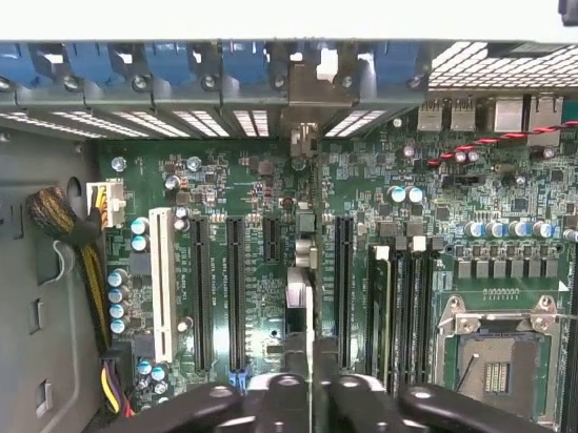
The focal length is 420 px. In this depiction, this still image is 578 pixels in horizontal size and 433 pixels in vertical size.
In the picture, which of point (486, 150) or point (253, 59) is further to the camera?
point (486, 150)

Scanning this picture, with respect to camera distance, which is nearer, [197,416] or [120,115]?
[197,416]

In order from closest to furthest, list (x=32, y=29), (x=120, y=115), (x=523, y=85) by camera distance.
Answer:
(x=32, y=29) < (x=120, y=115) < (x=523, y=85)

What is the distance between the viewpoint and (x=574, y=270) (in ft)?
0.806

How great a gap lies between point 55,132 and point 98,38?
0.120 meters

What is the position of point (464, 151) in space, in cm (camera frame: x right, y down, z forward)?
(9.7, -3.6, 22.9)

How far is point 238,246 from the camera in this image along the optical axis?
235 millimetres

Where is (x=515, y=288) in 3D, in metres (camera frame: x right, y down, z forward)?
(0.135, 0.043, 0.245)

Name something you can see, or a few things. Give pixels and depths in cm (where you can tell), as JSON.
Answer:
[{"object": "gpu", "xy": [305, 287]}, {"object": "green motherboard", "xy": [456, 182], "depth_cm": 22.7}]

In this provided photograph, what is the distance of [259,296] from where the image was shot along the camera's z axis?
0.240 m

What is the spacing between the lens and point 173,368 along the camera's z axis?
0.789 ft

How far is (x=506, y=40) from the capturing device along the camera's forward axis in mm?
86

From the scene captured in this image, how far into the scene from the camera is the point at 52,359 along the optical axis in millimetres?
191

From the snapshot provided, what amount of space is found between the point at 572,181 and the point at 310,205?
15.7 cm

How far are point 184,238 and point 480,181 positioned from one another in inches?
6.73

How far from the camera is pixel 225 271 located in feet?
0.780

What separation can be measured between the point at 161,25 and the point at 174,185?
15.1 centimetres

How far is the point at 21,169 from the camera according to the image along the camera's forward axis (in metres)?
0.170
